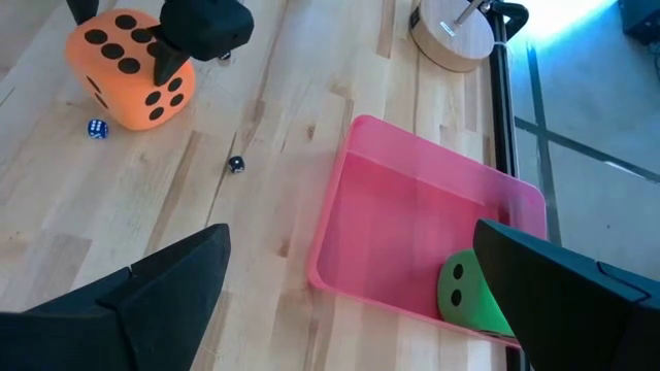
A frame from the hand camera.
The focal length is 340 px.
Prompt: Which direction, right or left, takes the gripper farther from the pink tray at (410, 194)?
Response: left

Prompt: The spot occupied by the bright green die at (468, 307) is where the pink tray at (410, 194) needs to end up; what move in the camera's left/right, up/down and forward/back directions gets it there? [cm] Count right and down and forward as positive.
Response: (3.4, 10.8, -9.6)

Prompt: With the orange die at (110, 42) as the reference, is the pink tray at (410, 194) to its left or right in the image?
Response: right

